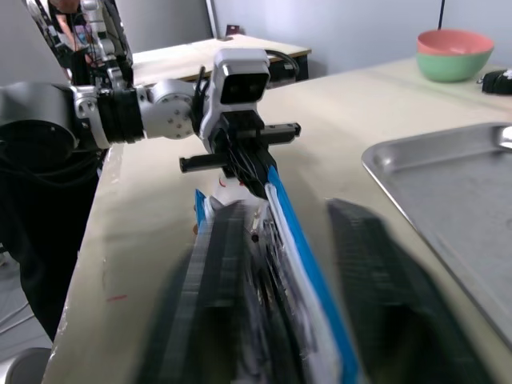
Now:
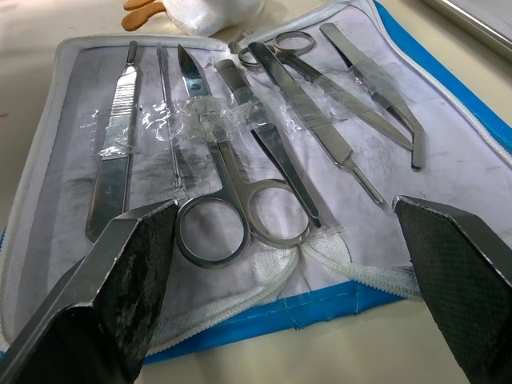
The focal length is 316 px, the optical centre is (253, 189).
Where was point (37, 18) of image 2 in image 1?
[138, 219]
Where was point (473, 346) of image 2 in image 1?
on the gripper
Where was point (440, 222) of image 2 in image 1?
on the gripper
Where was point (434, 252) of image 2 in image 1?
on the gripper
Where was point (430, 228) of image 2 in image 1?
on the gripper
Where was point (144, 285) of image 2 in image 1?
on the gripper
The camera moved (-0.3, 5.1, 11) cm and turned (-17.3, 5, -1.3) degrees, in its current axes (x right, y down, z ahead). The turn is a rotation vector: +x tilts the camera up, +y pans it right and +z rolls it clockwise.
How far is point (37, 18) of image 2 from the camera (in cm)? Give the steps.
In image 1: (138, 219)
Lens distortion: small
Corrected for the turn = (138, 219) rotated by (17.3, -5, 1.3) degrees = (103, 119)
Parallax in y = 119 - 18 = 101 px
Pixels from centre = 119 - 189 = -70 px
Depth = (focal length * move down - pixels from centre * move ahead) / parallax = (316 * 5.1 - (-70) * 11) / 101 = (1611.6 - (-770)) / 101 = 2381.6 / 101 = 23.6 cm
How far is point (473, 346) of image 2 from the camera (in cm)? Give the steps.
In image 1: it moves with the camera, so can't triangulate
Estimated depth ≈ 6.4 cm
